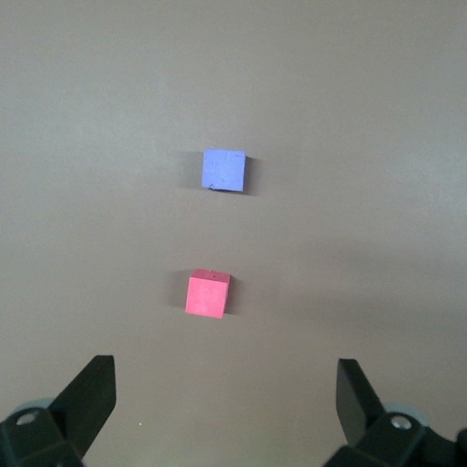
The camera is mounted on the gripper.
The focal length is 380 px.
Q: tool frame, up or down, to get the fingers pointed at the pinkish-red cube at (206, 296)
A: down
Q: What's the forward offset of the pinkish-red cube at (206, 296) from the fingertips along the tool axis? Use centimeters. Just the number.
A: 42.0
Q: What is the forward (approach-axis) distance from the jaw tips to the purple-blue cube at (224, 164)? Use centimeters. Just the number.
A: 41.3
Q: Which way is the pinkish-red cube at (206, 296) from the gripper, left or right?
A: left
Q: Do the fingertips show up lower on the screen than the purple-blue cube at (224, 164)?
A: yes
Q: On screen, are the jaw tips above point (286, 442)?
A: yes
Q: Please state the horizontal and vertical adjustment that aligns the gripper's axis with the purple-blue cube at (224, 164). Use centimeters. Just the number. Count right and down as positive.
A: -2.9, -13.5
